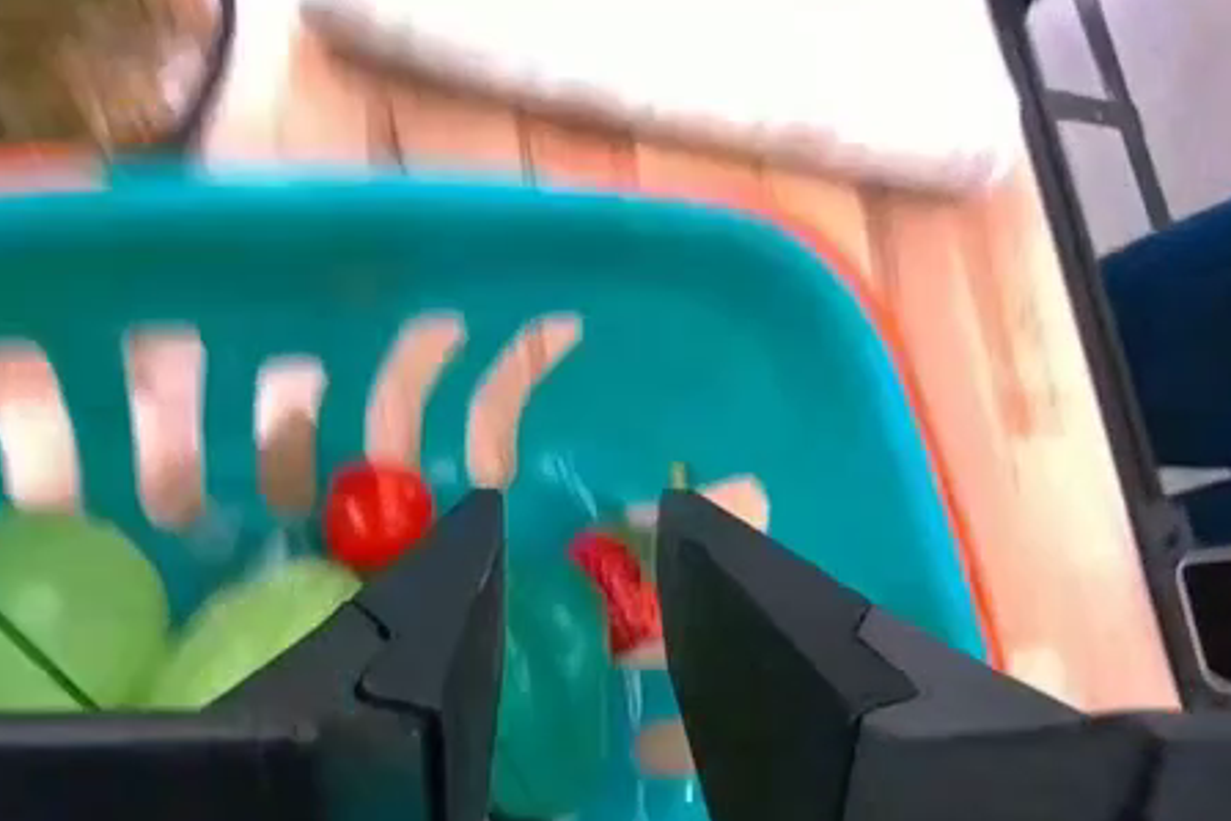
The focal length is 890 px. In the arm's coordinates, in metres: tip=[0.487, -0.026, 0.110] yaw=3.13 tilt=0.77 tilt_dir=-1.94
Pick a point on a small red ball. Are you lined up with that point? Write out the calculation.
Small red ball: pixel (377, 501)
Going straight down, the gripper lands at: (394, 626)
Error right in the image ≈ -0.010 m
Error up in the image ≈ 0.024 m
Image right, in the arm's axes = (cos(yaw), sin(yaw)) = (cos(3.13), sin(3.13)) = (-1.000, 0.012)
Image up, in the arm's axes = (-sin(yaw), cos(yaw)) = (-0.012, -1.000)
Move = error right × image right + error up × image up = -0.010 × (-1.000, 0.012) + 0.024 × (-0.012, -1.000) = (0.010, -0.024) m
Target = tip + move = (0.487, -0.026) + (0.010, -0.024) = (0.497, -0.050) m
Distance to move = √(0.010² + (-0.024)²) = 0.026 m
Lined up (within 0.02 m)? 0.026 ≥ 0.02, so no
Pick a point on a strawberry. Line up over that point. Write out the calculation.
Strawberry: pixel (603, 556)
Going straight down, the gripper lands at: (394, 626)
Error right in the image ≈ 0.041 m
Error up in the image ≈ 0.013 m
Image right, in the arm's axes = (cos(yaw), sin(yaw)) = (cos(3.13), sin(3.13)) = (-1.000, 0.012)
Image up, in the arm's axes = (-sin(yaw), cos(yaw)) = (-0.012, -1.000)
Move = error right × image right + error up × image up = 0.041 × (-1.000, 0.012) + 0.013 × (-0.012, -1.000) = (-0.041, -0.013) m
Target = tip + move = (0.487, -0.026) + (-0.041, -0.013) = (0.446, -0.039) m
Distance to move = √((-0.041)² + (-0.013)²) = 0.043 m
Already lined up (within 0.02 m)? 0.043 ≥ 0.02, so no
